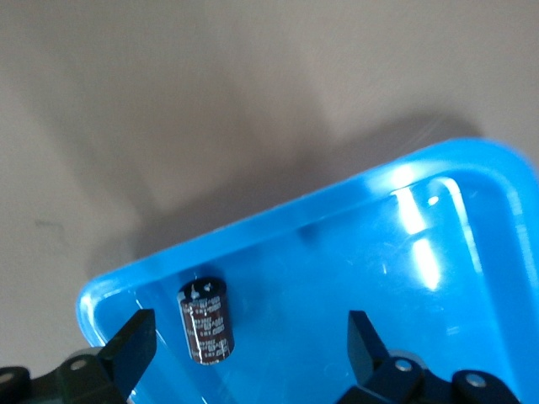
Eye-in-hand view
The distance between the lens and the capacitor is 19 cm.
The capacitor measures 3 cm across.
